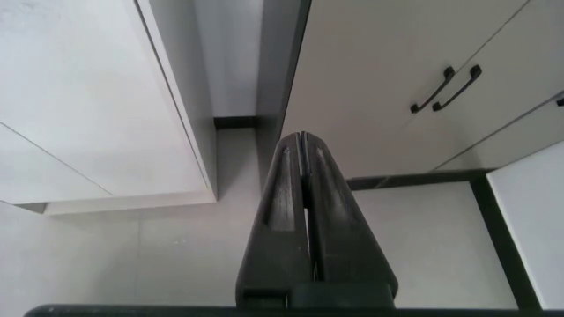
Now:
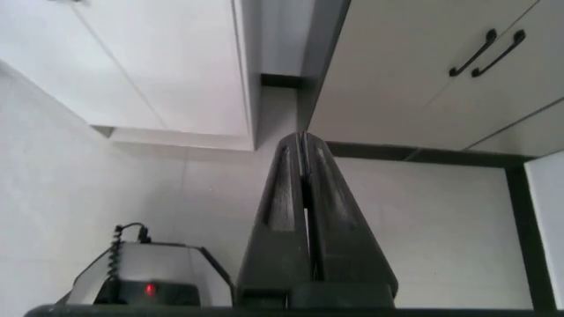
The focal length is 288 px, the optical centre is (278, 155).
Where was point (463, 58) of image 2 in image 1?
[424, 96]
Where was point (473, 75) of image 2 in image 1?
[435, 109]
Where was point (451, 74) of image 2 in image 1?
[413, 110]
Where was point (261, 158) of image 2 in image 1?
[227, 207]
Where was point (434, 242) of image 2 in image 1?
[417, 269]
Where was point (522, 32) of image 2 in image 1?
[477, 67]
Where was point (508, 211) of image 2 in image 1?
[480, 224]
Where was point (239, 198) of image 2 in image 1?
[206, 258]
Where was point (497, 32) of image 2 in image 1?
[454, 68]
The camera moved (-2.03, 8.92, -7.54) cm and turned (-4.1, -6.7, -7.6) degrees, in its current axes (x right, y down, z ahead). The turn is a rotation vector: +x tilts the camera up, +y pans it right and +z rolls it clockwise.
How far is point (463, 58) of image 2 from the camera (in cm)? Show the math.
In image 1: (424, 96)
Lens distortion: small
With the camera's turn undone = (424, 96) rotated by (4.1, 6.7, 7.6) degrees = (481, 93)
Shift in y = 93 - 58 = 35 px
Pixels from centre = 93 - 155 = -62 px
Depth = (focal length * move down - pixels from centre * move ahead) / shift = (288 * 8.92 - (-62) * (-7.54)) / 35 = (2568.96 - 467.48) / 35 = 2101.48 / 35 = 60.0 cm
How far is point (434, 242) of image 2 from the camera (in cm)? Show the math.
In image 1: (417, 269)
Lens distortion: small
With the camera's turn undone = (417, 269) rotated by (4.1, 6.7, 7.6) degrees = (440, 272)
Shift in y = 272 - 242 = 30 px
Pixels from centre = 272 - 155 = 117 px
Depth = (focal length * move down - pixels from centre * move ahead) / shift = (288 * 8.92 - 117 * (-7.54)) / 30 = (2568.96 - (-882.18)) / 30 = 3451.14 / 30 = 115.0 cm
